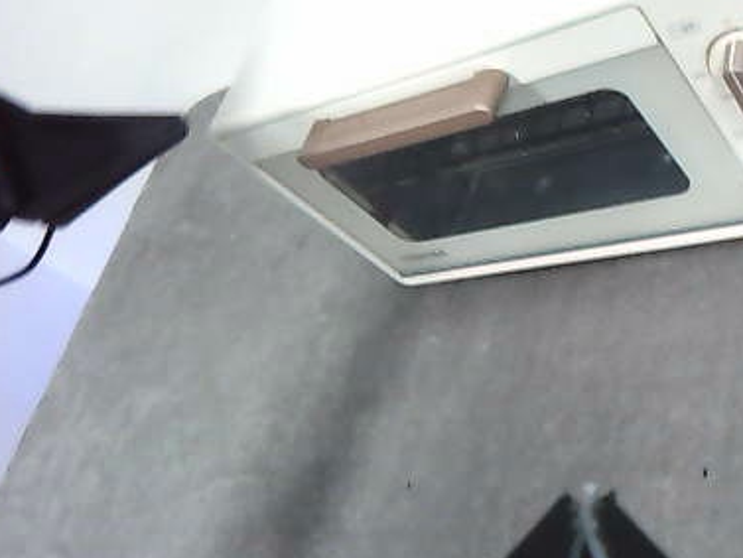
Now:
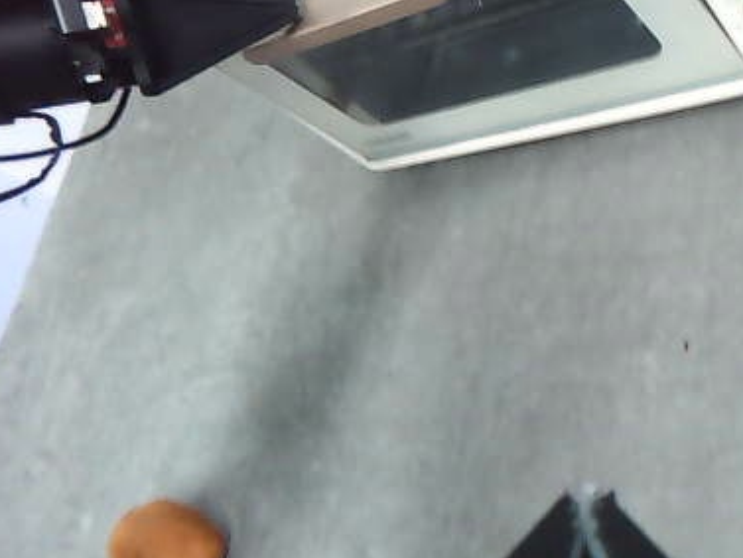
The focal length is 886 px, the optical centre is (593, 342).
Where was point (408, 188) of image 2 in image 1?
[439, 303]
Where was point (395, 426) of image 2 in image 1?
[411, 539]
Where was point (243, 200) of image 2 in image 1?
[276, 305]
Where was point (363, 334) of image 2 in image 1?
[385, 443]
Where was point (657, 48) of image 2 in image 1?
[686, 186]
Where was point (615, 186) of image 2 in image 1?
[639, 312]
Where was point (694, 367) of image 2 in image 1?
[712, 495]
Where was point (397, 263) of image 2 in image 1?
[422, 375]
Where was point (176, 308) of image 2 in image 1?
[202, 408]
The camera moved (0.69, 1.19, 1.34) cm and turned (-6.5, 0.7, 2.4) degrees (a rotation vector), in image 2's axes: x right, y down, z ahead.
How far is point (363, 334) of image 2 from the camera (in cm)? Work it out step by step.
Match in image 1: (385, 443)
Lens distortion: small
With the camera's turn undone = (385, 443) rotated by (6.5, -0.7, -2.4) degrees = (377, 351)
Disparity in y = 351 − 334 = 17 px
Pixels from centre = 351 − 342 = 9 px
Depth = (focal length × move down − pixels from centre × move ahead) / disparity = (886 × 1.19 − 9 × 1.34) / 17 = (1054.34 − 12.06) / 17 = 1042.28 / 17 = 61.3 cm
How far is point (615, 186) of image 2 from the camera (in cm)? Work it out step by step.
Match in image 1: (639, 312)
Lens distortion: small
With the camera's turn undone = (639, 312) rotated by (6.5, -0.7, -2.4) degrees = (625, 209)
Disparity in y = 209 − 186 = 23 px
Pixels from centre = 209 − 342 = -133 px
Depth = (focal length × move down − pixels from centre × move ahead) / disparity = (886 × 1.19 − (-133) × 1.34) / 23 = (1054.34 − (-178.22)) / 23 = 1232.56 / 23 = 53.6 cm
